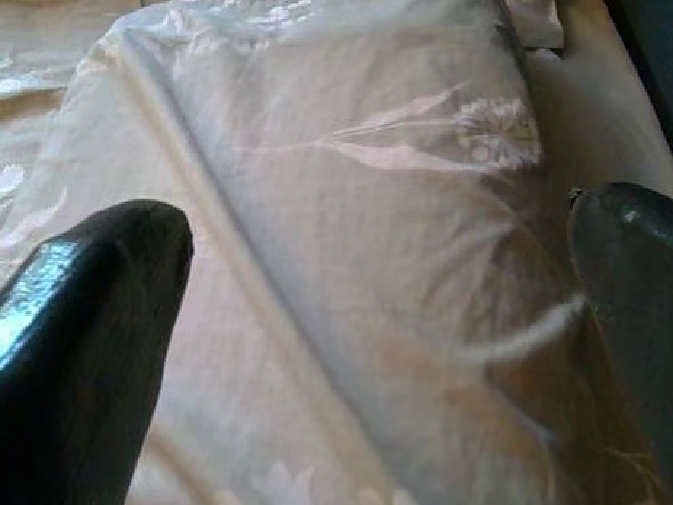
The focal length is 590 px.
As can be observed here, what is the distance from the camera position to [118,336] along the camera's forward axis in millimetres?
74

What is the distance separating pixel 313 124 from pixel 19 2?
0.640 m

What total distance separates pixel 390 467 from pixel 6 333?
0.176 metres

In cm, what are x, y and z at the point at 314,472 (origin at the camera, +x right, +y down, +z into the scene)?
(-0.8, 8.6, 22.7)

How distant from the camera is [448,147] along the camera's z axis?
328mm

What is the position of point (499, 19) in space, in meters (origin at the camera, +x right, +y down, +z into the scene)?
(0.116, -0.165, 0.415)

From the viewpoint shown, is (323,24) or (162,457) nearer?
(162,457)

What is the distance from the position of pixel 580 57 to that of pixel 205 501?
20.28 inches

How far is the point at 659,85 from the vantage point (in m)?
0.469

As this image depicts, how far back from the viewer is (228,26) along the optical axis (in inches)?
18.85

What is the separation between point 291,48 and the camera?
0.433m

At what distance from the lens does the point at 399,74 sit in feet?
1.230

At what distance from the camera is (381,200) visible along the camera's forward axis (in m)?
0.316

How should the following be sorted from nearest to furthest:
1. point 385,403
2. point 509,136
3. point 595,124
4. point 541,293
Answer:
point 385,403, point 541,293, point 509,136, point 595,124

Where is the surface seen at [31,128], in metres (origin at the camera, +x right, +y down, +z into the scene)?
(-0.320, -0.129, 0.645)

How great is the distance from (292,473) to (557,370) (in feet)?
0.416

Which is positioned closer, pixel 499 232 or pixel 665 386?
pixel 665 386

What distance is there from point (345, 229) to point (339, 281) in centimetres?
3.5

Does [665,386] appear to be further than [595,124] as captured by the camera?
No

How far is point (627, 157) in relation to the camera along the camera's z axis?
0.469 meters

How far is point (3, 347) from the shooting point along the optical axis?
6.0 cm

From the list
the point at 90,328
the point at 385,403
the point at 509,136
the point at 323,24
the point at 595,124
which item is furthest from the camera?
the point at 595,124

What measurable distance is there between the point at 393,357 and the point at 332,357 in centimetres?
2.7
